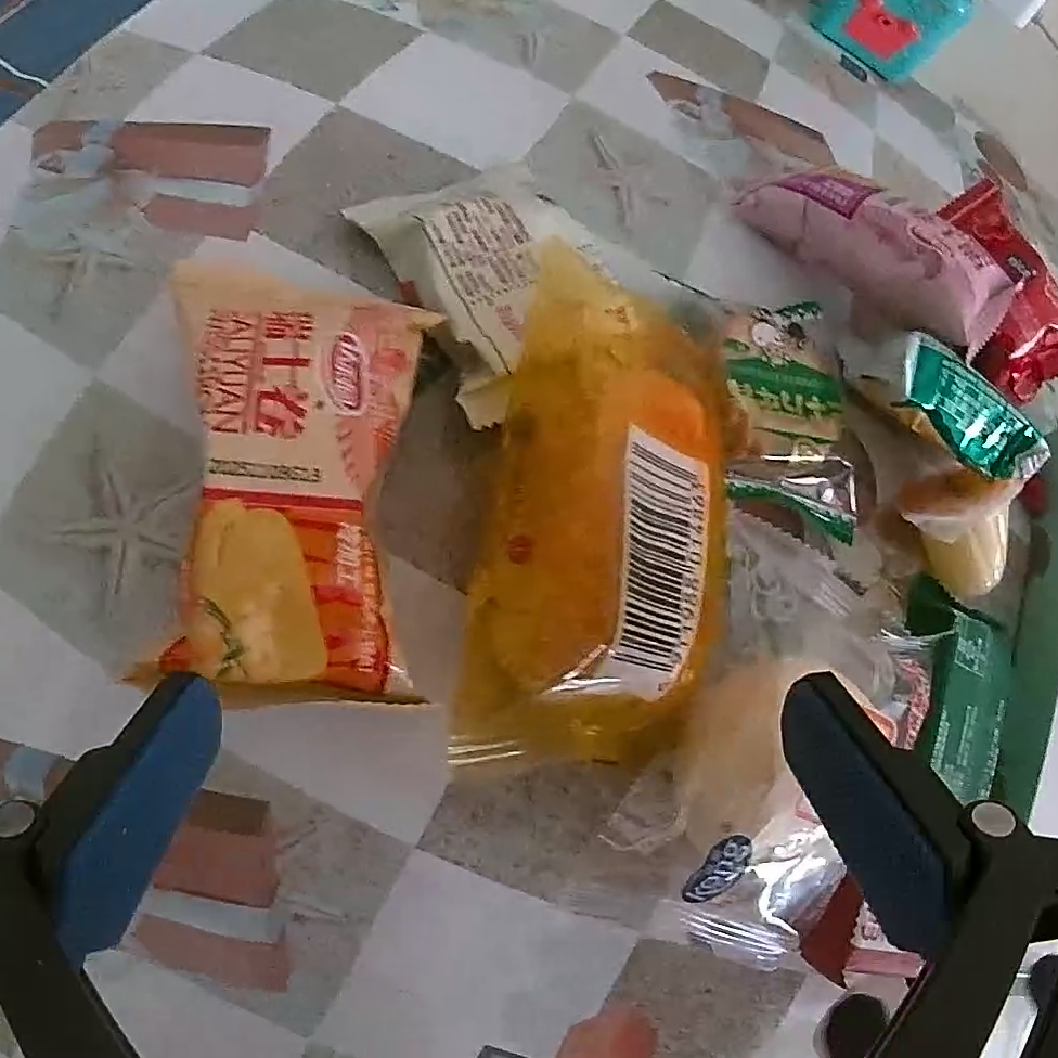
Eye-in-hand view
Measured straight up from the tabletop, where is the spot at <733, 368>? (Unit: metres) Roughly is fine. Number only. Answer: 0.02
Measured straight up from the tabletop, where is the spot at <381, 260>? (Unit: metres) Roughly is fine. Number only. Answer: 0.00
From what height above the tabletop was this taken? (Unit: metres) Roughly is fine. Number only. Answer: 0.15
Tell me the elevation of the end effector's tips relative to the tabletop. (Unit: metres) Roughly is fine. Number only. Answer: 0.02
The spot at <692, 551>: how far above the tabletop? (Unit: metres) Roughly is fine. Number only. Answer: 0.04
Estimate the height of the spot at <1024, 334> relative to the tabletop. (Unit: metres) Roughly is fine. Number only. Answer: 0.04
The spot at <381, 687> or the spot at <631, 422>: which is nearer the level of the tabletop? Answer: spot at <381, 687>
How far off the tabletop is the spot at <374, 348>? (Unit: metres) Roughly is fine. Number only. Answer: 0.03
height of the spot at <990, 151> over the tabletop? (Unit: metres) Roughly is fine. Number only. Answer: 0.00
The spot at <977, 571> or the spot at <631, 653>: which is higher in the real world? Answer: spot at <631, 653>
